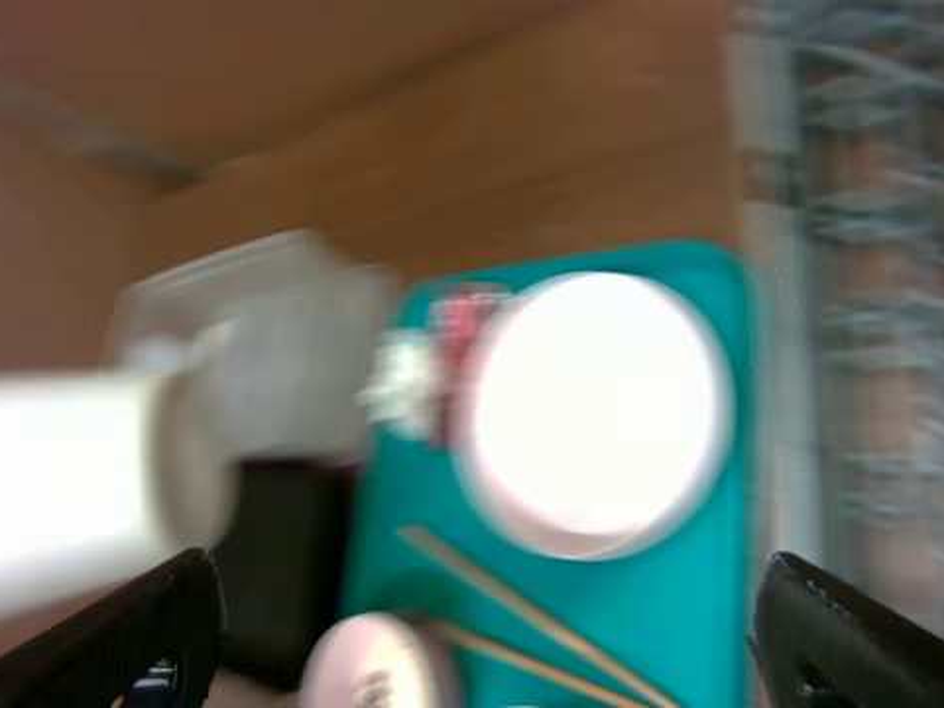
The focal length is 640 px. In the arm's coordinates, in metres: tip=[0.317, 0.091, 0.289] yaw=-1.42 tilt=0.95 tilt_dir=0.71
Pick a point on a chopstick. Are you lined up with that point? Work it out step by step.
Chopstick: at (415, 533)
Going straight down, the gripper lands at: (835, 578)
Gap right in the picture ≈ -0.293 m
Gap up in the picture ≈ 0.031 m
Picture right, in the arm's axes = (cos(yaw), sin(yaw)) = (cos(-1.42), sin(-1.42)) = (0.150, -0.989)
Picture up, in the arm's axes = (-sin(yaw), cos(yaw)) = (0.989, 0.150)
Move = gap right × picture right + gap up × picture up = -0.293 × (0.150, -0.989) + 0.031 × (0.989, 0.150) = (-0.013, 0.294) m
Target = tip + move = (0.317, 0.091) + (-0.013, 0.294) = (0.304, 0.385) m
Distance to move = √((-0.013)² + 0.294²) = 0.294 m
Lined up (within 0.02 m)? 0.294 ≥ 0.02, so no
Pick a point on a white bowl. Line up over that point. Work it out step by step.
White bowl: at (594, 402)
Going straight down, the gripper lands at: (835, 578)
Gap right in the picture ≈ -0.128 m
Gap up in the picture ≈ 0.110 m
Picture right, in the arm's axes = (cos(yaw), sin(yaw)) = (cos(-1.42), sin(-1.42)) = (0.150, -0.989)
Picture up, in the arm's axes = (-sin(yaw), cos(yaw)) = (0.989, 0.150)
Move = gap right × picture right + gap up × picture up = -0.128 × (0.150, -0.989) + 0.110 × (0.989, 0.150) = (0.090, 0.143) m
Target = tip + move = (0.317, 0.091) + (0.090, 0.143) = (0.407, 0.234) m
Distance to move = √(0.090² + 0.143²) = 0.169 m
Lined up to begin with (within 0.02 m)? 0.169 ≥ 0.02, so no
